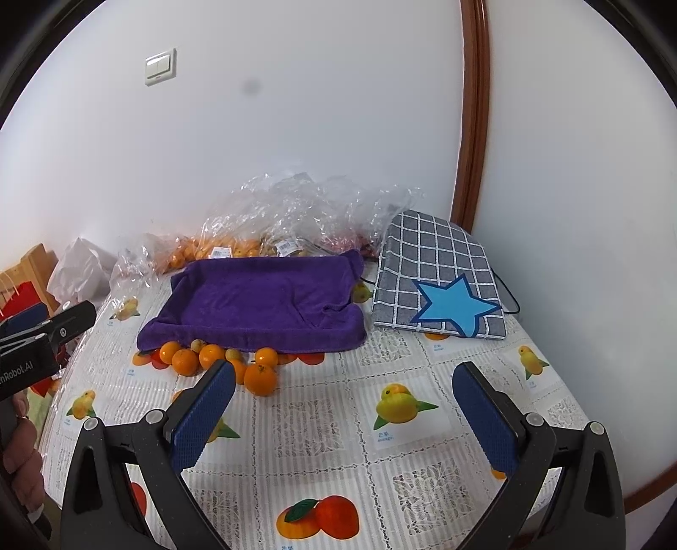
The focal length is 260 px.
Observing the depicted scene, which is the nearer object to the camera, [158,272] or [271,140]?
[158,272]

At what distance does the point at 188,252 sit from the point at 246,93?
41.4cm

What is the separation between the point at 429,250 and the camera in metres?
0.52

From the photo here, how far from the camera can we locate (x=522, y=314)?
0.52 meters

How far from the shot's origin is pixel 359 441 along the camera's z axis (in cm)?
25.8

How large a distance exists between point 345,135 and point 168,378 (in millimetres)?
622

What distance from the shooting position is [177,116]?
0.44 metres

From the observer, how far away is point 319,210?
569 millimetres

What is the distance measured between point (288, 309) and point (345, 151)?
413 mm

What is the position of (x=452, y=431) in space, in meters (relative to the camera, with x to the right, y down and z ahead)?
(0.132, 0.174, 0.261)

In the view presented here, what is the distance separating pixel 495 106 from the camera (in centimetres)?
46.5

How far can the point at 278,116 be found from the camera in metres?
0.50

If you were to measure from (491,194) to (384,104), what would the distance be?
36.1cm

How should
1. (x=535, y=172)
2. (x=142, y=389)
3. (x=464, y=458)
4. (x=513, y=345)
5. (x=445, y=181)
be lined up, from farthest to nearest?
(x=445, y=181), (x=535, y=172), (x=513, y=345), (x=142, y=389), (x=464, y=458)

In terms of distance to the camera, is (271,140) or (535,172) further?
(271,140)

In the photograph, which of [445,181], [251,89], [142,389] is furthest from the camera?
[445,181]

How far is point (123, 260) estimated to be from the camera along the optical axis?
43.2cm

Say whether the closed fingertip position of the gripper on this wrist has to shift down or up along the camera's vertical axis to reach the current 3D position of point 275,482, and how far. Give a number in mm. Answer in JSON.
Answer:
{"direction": "down", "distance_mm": 170}

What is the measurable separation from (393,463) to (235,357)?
246 millimetres

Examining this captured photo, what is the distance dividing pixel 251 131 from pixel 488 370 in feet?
2.24

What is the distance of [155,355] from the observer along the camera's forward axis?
33.3 centimetres

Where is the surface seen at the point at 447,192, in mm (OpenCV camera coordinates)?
(302, -278, 681)

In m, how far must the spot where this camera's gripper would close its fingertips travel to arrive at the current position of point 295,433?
0.20

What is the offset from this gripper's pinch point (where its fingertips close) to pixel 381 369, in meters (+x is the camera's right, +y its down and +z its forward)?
(0.051, 0.077, 0.217)

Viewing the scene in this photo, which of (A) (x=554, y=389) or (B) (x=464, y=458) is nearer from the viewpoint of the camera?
(B) (x=464, y=458)

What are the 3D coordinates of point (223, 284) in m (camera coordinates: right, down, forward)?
(-0.245, -0.008, 0.490)

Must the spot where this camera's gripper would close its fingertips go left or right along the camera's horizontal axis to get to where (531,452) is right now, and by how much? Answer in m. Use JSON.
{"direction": "right", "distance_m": 0.051}
